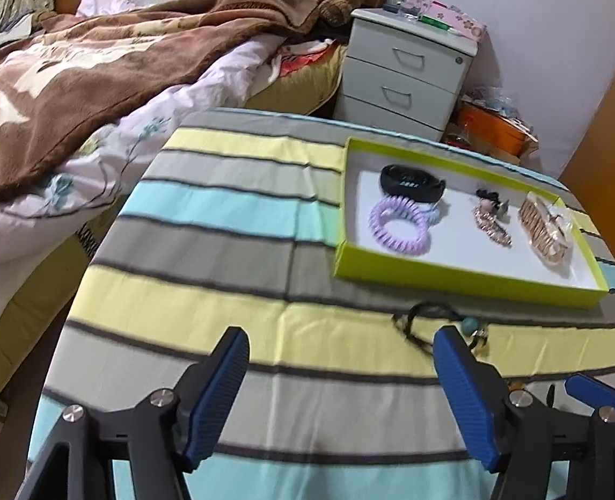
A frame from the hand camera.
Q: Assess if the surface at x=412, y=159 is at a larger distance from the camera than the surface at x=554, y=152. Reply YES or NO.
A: NO.
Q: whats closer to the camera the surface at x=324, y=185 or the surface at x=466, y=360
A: surface at x=466, y=360
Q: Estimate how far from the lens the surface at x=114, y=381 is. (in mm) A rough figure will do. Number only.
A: 162
